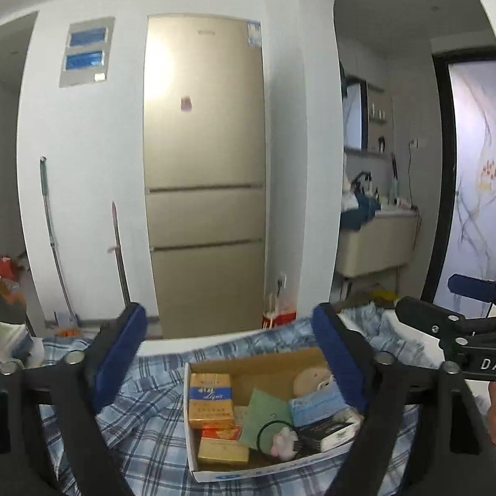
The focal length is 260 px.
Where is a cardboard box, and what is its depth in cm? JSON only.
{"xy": [272, 373], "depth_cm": 36.4}
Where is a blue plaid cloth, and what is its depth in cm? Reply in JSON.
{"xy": [141, 427], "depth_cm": 25.0}
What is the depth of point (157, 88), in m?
0.886
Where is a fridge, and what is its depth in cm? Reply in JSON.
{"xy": [205, 161], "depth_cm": 101.8}
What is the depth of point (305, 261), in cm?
136.6
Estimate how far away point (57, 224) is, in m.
1.360
